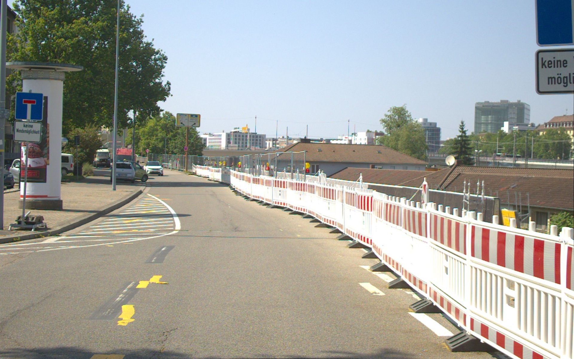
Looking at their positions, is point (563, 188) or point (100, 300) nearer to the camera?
point (100, 300)

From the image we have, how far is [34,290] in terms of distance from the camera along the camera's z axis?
40.2 feet

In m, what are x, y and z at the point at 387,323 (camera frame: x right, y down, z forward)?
(0.98, 1.40, 9.77)

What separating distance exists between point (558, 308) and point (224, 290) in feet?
20.0

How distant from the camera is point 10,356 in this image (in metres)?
8.01

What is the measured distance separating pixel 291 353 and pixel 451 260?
6.82 ft

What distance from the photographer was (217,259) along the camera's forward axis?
16.6 metres

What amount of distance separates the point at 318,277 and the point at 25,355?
633 cm

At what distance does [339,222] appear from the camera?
24.3 meters

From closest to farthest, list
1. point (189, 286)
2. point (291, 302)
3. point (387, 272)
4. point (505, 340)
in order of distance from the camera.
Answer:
point (505, 340), point (291, 302), point (189, 286), point (387, 272)

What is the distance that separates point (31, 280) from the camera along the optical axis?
43.9 feet

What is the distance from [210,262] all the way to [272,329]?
6.73 m

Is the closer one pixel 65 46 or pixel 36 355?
pixel 36 355

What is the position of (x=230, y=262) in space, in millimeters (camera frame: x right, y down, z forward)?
(-850, 1342, 16034)

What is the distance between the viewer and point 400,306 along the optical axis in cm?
1100

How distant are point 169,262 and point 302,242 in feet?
16.2

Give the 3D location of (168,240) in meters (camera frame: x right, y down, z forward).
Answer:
(-2.36, 1.29, 20.71)

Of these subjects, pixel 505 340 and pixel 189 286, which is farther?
pixel 189 286

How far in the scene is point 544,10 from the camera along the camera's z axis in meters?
7.34

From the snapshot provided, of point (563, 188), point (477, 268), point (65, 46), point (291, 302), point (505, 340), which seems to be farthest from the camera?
point (563, 188)

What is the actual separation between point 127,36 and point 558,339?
63.0 meters

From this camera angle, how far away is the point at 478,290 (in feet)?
26.9

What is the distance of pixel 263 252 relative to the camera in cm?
1799
